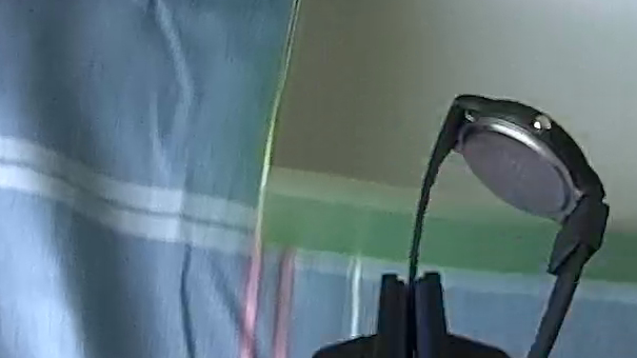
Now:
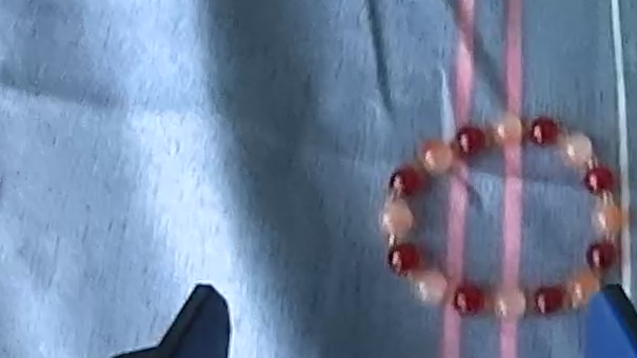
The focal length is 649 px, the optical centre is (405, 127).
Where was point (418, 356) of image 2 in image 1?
out of view
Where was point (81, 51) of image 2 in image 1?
[1, 342]
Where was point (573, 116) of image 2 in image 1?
out of view
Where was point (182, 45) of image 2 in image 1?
[67, 350]
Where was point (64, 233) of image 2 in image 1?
out of view
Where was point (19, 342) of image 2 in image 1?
out of view
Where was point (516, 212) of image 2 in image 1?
out of view
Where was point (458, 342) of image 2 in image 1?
out of view
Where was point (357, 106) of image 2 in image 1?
out of view
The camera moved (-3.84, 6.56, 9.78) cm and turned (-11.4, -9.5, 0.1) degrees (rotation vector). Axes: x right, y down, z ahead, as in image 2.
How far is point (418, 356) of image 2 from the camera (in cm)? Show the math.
Match in image 1: out of view, so can't triangulate
Estimated depth ≈ 15.0 cm
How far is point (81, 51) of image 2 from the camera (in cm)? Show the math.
Match in image 1: (1, 342)
Lens distortion: too large to triangulate
Estimated depth ≈ 17.1 cm
